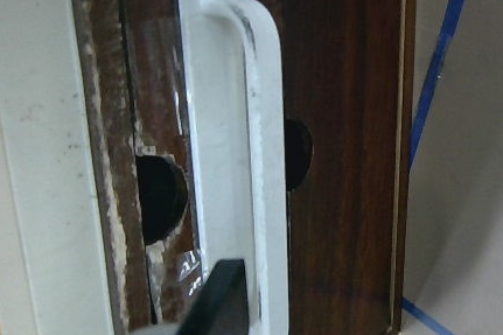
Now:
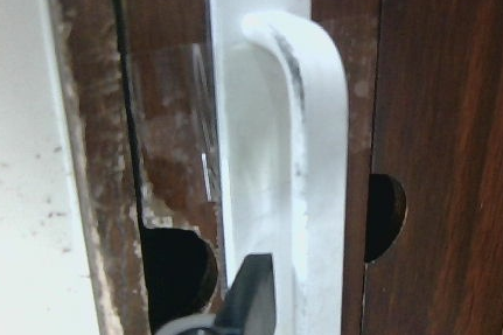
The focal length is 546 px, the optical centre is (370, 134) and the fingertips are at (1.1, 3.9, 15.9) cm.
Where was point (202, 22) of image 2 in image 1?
[171, 3]
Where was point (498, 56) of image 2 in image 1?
[364, 32]
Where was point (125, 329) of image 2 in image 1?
[126, 235]
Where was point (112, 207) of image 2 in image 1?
[117, 136]
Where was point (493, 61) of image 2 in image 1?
[360, 36]
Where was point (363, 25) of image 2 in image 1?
[273, 7]
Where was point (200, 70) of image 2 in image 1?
[171, 36]
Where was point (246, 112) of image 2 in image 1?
[204, 65]
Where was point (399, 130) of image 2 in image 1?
[303, 87]
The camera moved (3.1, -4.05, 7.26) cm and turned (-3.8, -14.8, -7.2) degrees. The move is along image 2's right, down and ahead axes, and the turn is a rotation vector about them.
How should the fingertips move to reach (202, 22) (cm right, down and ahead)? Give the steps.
Match in image 1: (171, 3)
Lens distortion: small
Without the rotation = (171, 3) rotated by (3.8, 14.8, 7.2) degrees = (337, -42)
Disparity in x = 337 - 202 = 135 px
Pixels from centre = 337 - 370 = -33 px
Depth = (focal length · move right - pixels from centre · move ahead) / disparity = (546 · 3.1 - (-33) · 7.26) / 135 = (1692.6 - (-239.58)) / 135 = 1932.18 / 135 = 14.3 cm
Right of the camera = (x - centre x) · depth / focal length = (202 - 370) · 14.3 / 546 = -4.4 cm
Down from the camera = (y - centre y) · depth / focal length = (22 - 134) · 14.3 / 546 = -2.9 cm
Offset = (right, down, depth) - fingertips = (-4.4, -2.9, 14.3) - (1.1, 3.9, 15.9) = (-5.5, -6.8, -1.6) cm
Between the fingers? no
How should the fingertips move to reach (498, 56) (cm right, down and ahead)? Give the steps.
Match in image 1: (364, 32)
Lens distortion: small
Without the rotation = (364, 32) rotated by (3.8, 14.8, 7.2) degrees = (525, -1)
Disparity in y = -1 - 56 = -57 px
Pixels from centre = -1 - 134 = -135 px
Depth = (focal length · move down - pixels from centre · move ahead) / disparity = (546 · (-4.05) - (-135) · 7.26) / (-57) = (-2211.3 - (-980.1)) / (-57) = -1231.2 / (-57) = 21.6 cm
Right of the camera = (x - centre x) · depth / focal length = (498 - 370) · 21.6 / 546 = 5.1 cm
Down from the camera = (y - centre y) · depth / focal length = (56 - 134) · 21.6 / 546 = -3.1 cm
Offset = (right, down, depth) - fingertips = (5.1, -3.1, 21.6) - (1.1, 3.9, 15.9) = (4.0, -7.0, 5.7) cm
Between the fingers? no
